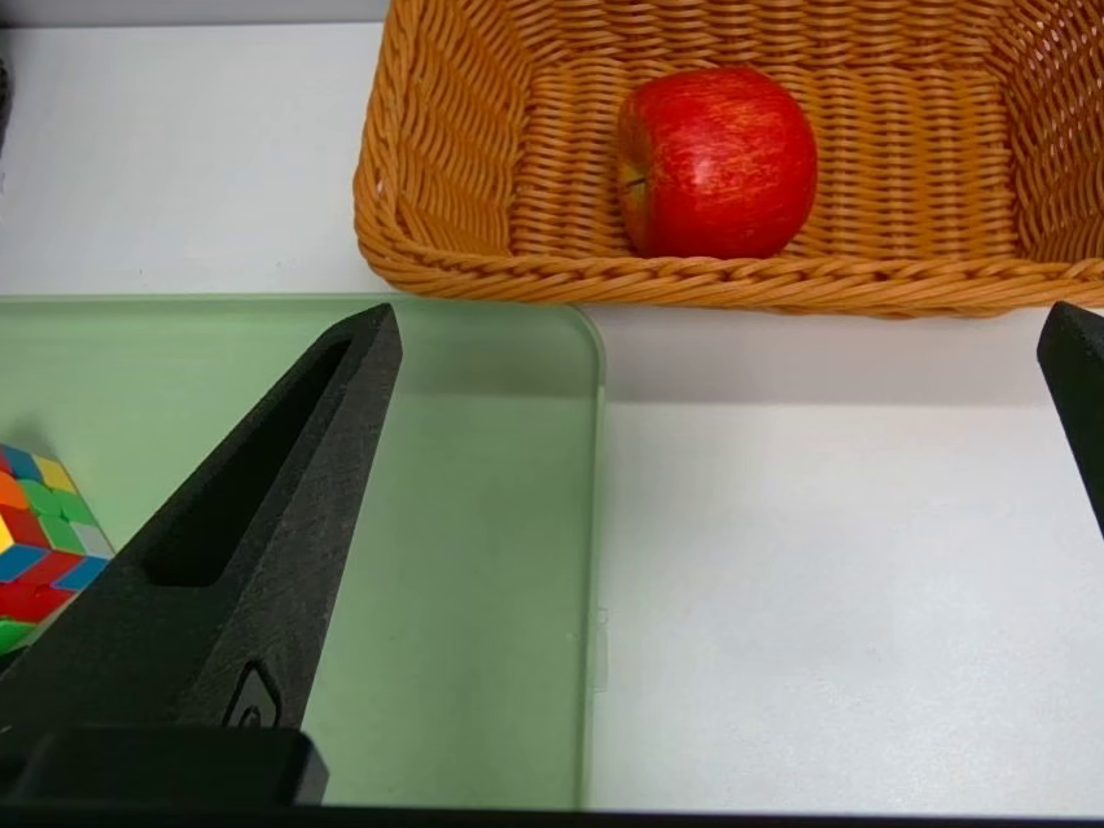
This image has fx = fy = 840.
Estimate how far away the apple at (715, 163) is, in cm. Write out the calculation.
True size: about 7.6 cm
Edges: (617, 163), (816, 163)
Apparent size = 816 - 617 = 199 px
Distance from the camera = focal length * true size / apparent size = 840 * 7.6 / 199 = 32.1 cm
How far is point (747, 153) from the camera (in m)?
0.298
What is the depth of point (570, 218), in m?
0.376
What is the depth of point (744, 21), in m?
0.389
